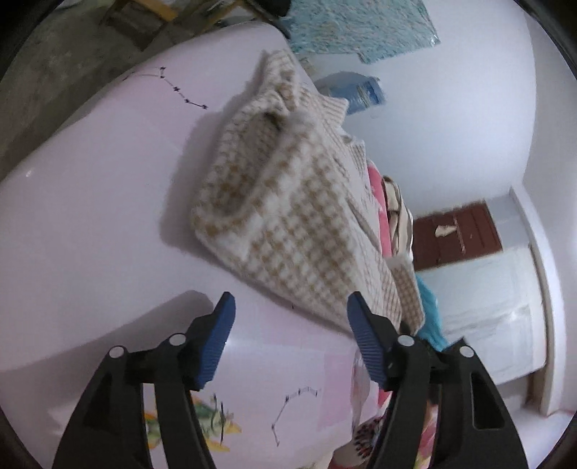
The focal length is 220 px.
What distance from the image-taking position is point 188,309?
108mm

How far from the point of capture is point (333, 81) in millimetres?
1385

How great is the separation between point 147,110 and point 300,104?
0.189m

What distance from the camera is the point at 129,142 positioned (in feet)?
0.307

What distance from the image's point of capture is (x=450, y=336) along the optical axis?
191.8 centimetres

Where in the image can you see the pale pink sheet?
(89, 216)

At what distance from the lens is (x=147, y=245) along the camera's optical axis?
9.7 cm

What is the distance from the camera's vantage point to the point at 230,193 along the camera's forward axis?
0.140 m

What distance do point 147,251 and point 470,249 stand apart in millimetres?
3036

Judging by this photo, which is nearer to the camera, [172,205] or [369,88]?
[172,205]

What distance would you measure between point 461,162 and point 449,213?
0.852 meters

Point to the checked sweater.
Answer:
[289, 216]

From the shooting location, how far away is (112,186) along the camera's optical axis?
0.084 metres

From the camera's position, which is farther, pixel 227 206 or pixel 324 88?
pixel 324 88

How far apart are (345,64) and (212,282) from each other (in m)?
1.821

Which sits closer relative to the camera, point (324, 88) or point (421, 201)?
point (324, 88)

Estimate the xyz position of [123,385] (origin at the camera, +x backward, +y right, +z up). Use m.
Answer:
(-0.046, -0.054, -0.047)

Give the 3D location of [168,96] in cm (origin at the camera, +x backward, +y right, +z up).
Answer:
(-11.8, -8.7, 10.6)

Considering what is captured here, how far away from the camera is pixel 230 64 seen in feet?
0.610
